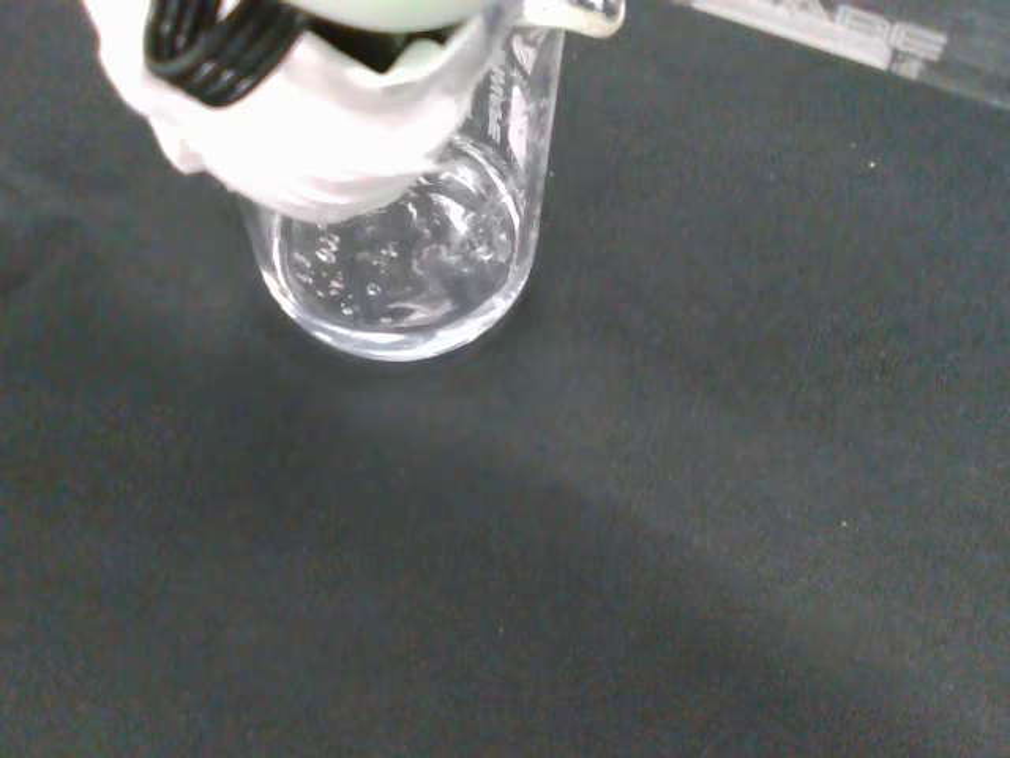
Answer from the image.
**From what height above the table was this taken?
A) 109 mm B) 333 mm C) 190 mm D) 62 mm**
C

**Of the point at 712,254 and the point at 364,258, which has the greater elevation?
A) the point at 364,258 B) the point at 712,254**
A

